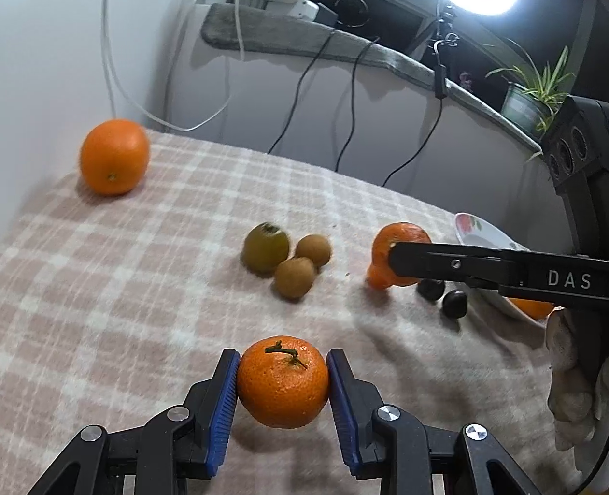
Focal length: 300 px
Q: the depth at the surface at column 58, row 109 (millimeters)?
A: 177
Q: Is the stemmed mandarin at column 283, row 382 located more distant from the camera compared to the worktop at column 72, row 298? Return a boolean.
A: false
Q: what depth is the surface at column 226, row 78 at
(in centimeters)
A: 44.4
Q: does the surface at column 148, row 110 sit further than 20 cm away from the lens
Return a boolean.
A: true
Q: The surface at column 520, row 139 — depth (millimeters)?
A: 507
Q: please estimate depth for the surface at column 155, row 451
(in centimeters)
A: 5.3
